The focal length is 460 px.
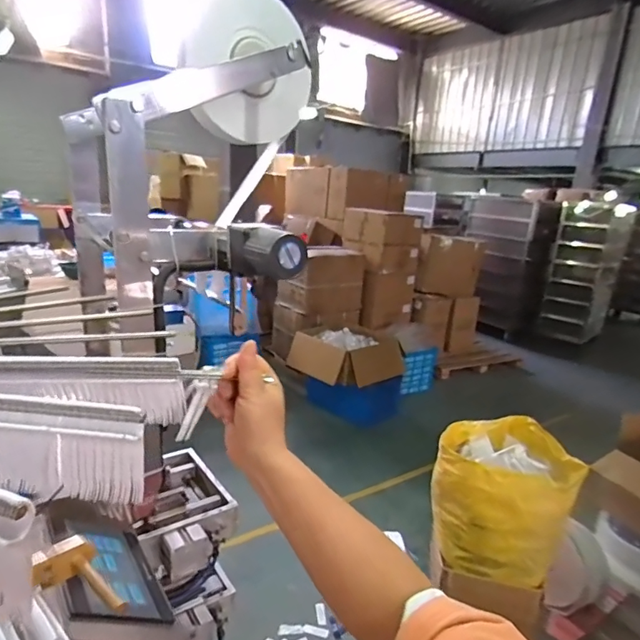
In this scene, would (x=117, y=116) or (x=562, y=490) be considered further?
(x=562, y=490)

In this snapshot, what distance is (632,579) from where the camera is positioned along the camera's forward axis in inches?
68.27

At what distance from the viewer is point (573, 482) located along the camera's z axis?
46.77 inches

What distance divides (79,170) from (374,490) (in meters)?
1.981

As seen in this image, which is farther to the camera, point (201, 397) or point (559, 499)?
point (559, 499)

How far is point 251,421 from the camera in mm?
423

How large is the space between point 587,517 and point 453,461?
104.6cm

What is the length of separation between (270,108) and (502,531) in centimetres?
111.3

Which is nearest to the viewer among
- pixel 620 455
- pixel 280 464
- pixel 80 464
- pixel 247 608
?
pixel 80 464

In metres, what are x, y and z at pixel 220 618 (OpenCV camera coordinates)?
(-0.224, 0.670, 1.001)

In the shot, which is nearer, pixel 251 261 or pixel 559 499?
pixel 251 261

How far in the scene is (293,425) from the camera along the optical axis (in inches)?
113.78

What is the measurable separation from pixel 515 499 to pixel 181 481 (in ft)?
2.682

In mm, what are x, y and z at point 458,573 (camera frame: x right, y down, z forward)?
(363, 666, 1176)

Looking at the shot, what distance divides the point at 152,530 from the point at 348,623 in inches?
24.77

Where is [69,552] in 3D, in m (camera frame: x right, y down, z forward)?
(-0.242, 0.225, 0.435)

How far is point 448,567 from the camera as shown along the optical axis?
119.9 centimetres

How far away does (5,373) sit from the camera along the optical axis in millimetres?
410

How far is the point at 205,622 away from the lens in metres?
0.966

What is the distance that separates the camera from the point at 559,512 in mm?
1126

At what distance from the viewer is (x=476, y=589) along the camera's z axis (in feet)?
3.773

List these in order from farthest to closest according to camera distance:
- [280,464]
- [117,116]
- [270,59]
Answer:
1. [270,59]
2. [117,116]
3. [280,464]

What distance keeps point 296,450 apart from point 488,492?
186.0 centimetres
